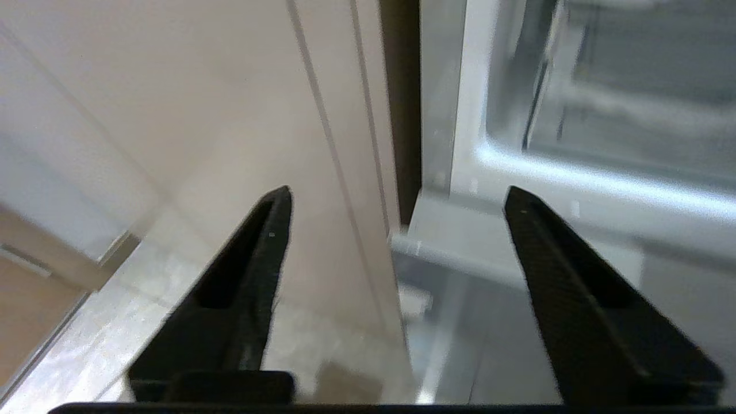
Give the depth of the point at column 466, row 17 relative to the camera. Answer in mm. 194 mm
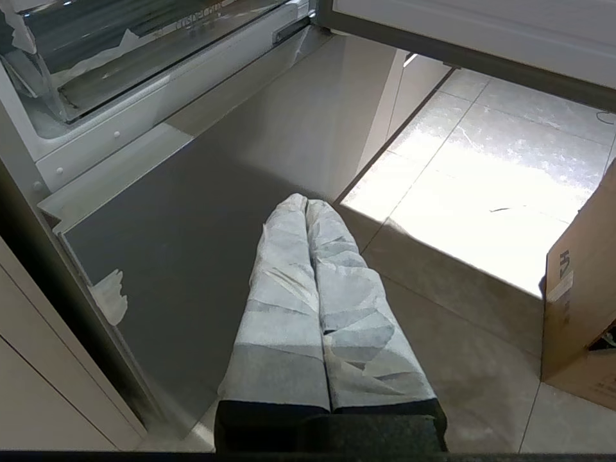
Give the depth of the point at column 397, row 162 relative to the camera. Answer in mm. 1643 mm
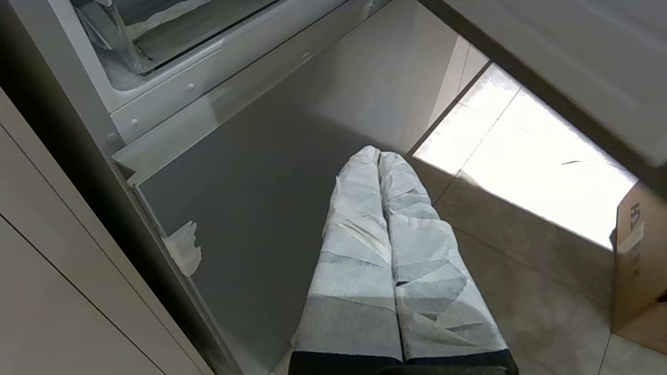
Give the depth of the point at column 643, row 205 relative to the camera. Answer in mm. 1118 mm
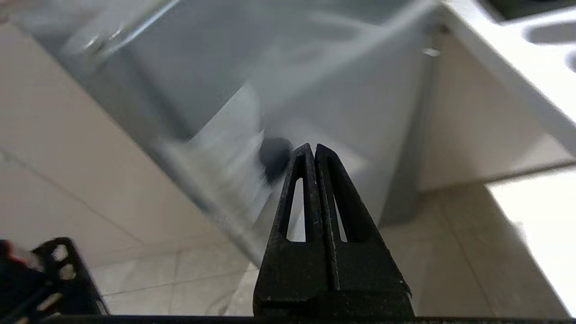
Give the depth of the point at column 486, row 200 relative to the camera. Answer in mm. 1077 mm
